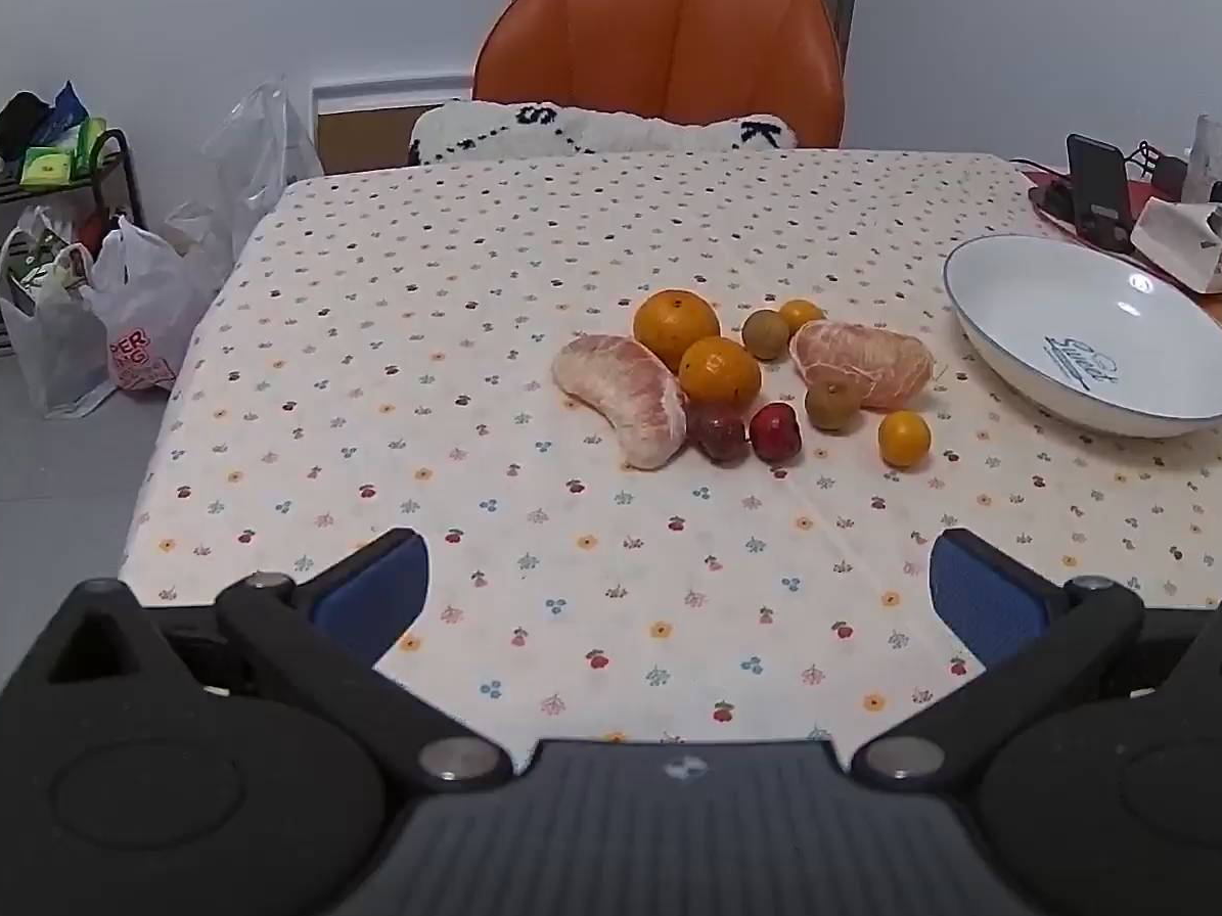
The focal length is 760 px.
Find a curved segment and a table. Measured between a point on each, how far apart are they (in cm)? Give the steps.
Curved segment: at (625, 397), depth ~ 34.8 cm
Table: at (507, 305), depth ~ 43.3 cm
Difference in the image plane ~ 8.9 cm
Depth difference = 43.3 - 34.8 = 8.5 cm
Total distance = sqrt(difference in the image plane**2 + depth difference**2) = sqrt(8.9**2 + 8.5**2) = 12.3 cm
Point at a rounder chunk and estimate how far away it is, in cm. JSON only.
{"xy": [862, 361], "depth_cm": 37.3}
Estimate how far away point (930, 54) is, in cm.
159.1
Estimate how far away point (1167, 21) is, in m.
0.96
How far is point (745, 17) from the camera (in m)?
0.92
